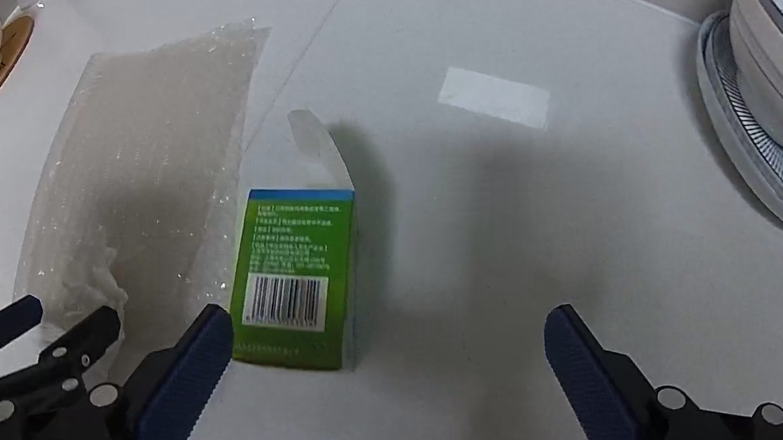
nearer item, the pale paper slip vs the green carton:
green carton
physical length of the pale paper slip (mm):
68
